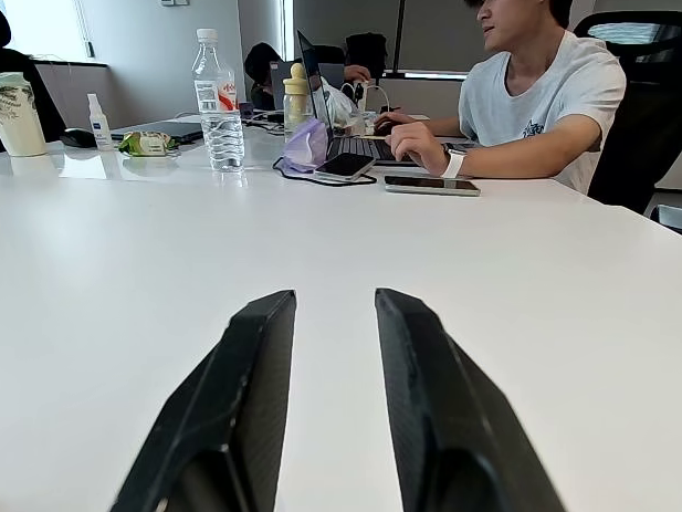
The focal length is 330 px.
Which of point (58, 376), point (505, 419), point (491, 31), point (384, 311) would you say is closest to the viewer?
point (505, 419)

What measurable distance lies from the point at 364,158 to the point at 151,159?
1.430 ft

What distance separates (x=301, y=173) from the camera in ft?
2.10

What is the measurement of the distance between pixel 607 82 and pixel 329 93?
0.66m

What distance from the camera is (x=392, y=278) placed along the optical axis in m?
0.31

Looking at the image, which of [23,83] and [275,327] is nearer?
[275,327]

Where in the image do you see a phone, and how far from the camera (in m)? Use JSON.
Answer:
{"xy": [431, 186], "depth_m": 0.565}

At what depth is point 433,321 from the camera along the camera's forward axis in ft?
0.24

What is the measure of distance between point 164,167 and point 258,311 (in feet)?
2.22

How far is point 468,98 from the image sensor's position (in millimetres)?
1061

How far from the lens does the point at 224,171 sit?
633 mm

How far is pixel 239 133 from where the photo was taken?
2.074 ft

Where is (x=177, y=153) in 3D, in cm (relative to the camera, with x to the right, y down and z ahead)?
(-36.3, -22.7, 76.1)

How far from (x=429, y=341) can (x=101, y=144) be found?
0.90 m

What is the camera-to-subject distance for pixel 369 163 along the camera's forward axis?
2.269 feet

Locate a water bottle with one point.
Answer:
(218, 100)

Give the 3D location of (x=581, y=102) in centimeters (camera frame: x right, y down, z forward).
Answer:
(49.1, -31.2, 70.2)

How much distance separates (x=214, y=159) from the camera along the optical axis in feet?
2.11

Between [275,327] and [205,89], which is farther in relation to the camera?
[205,89]
